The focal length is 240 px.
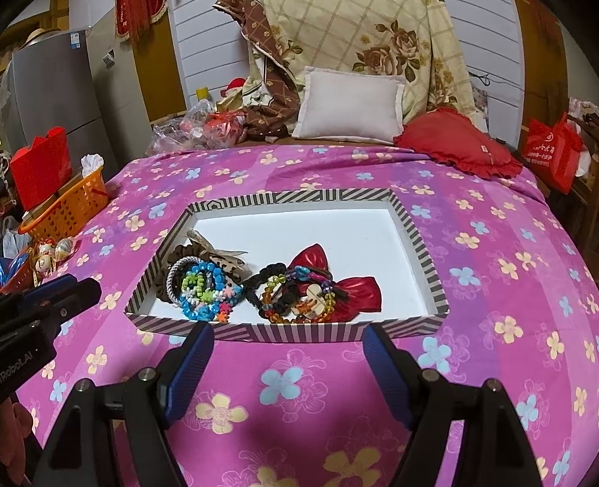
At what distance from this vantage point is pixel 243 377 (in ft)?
0.608

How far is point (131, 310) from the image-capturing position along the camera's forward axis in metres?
0.214

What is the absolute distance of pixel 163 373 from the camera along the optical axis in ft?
0.214

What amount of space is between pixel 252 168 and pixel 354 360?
48.8cm

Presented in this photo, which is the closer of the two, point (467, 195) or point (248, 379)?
point (248, 379)

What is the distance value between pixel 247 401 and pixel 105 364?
0.181 meters

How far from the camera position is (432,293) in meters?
0.210

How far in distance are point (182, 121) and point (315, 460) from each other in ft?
3.900

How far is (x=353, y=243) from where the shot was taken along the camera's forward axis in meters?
0.309

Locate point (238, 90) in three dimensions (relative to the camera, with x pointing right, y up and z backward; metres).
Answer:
(-0.258, 0.687, -0.901)

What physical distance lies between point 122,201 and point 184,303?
1.681ft

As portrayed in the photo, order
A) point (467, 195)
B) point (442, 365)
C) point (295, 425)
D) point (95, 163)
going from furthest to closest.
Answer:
point (95, 163) > point (467, 195) > point (442, 365) > point (295, 425)

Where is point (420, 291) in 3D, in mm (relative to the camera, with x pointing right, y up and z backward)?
(132, -50, -235)

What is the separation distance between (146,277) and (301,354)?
0.203m

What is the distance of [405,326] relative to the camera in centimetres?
18.5

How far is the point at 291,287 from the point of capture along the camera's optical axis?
9.42 inches

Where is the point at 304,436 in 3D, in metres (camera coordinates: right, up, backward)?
(0.006, -0.146, -0.142)

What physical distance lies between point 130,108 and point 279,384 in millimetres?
1835

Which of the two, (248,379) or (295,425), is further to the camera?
(248,379)

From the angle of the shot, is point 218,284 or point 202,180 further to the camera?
point 202,180

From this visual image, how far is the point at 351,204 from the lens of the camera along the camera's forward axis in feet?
1.191

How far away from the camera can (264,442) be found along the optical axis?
5.44 inches

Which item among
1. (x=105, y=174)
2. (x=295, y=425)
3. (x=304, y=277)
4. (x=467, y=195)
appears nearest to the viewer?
(x=295, y=425)
